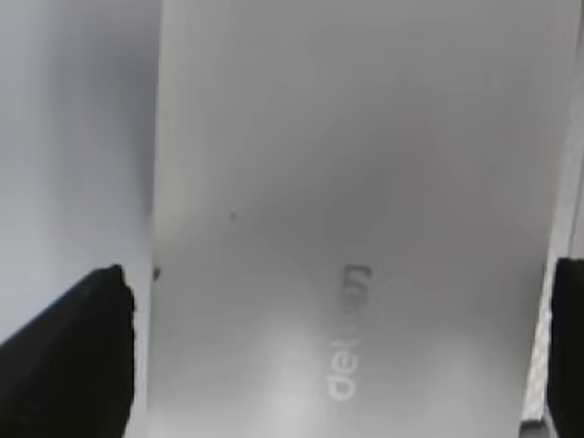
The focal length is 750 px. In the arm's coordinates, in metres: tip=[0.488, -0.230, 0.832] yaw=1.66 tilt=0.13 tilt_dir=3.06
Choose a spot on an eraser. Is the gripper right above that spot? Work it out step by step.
Eraser: pixel (361, 199)
Where the gripper would land: (338, 296)
Gap right in the picture ≈ 0.004 m
Gap up in the picture ≈ 0.017 m
Picture right, in the arm's axes = (cos(yaw), sin(yaw)) = (cos(1.66), sin(1.66)) = (-0.089, 0.996)
Picture up, in the arm's axes = (-sin(yaw), cos(yaw)) = (-0.996, -0.089)
Move = gap right * picture right + gap up * picture up = 0.004 * (-0.089, 0.996) + 0.017 * (-0.996, -0.089) = (-0.017, 0.002) m
Goal = tip + move = (0.488, -0.230) + (-0.017, 0.002) = (0.471, -0.228) m
Length of the move = sqrt((-0.017)^2 + 0.002^2) = 0.017 m
Lined up (within 0.02 m)? 0.017 < 0.02, so yes
